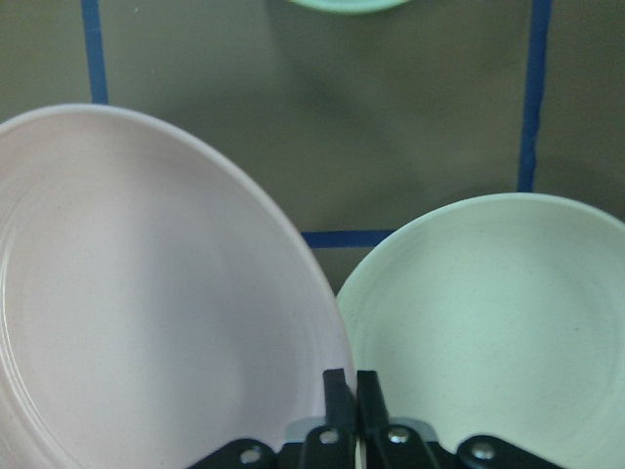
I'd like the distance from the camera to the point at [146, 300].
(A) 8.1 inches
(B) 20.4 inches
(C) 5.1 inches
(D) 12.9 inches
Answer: (A) 8.1 inches
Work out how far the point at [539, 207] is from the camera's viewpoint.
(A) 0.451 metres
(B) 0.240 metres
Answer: (B) 0.240 metres
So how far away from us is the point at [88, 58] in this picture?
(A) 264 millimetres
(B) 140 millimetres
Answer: (A) 264 millimetres
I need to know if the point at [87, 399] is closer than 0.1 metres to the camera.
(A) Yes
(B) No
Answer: (B) No
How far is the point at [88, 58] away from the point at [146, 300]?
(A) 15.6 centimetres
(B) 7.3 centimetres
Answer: (A) 15.6 centimetres
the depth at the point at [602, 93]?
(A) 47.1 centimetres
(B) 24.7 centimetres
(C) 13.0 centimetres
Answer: (B) 24.7 centimetres
